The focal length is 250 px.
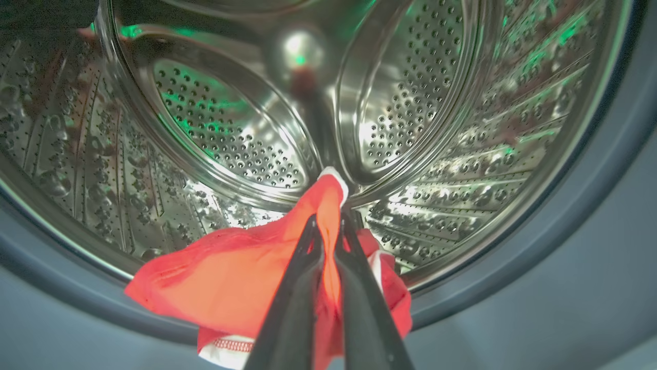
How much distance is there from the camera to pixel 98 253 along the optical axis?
178mm
